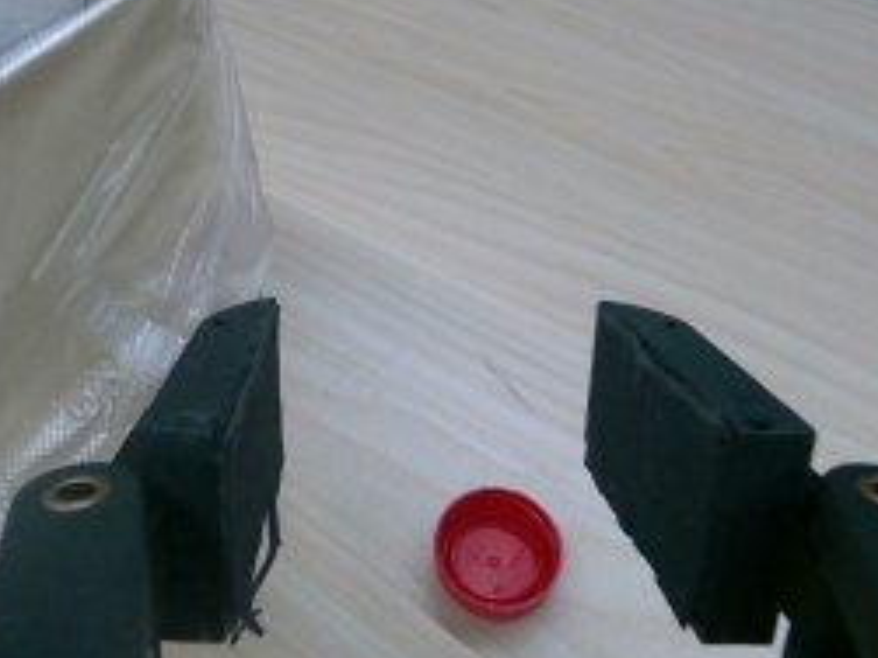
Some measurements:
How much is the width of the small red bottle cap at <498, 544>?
3.2 centimetres
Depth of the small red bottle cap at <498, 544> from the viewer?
20.5 centimetres
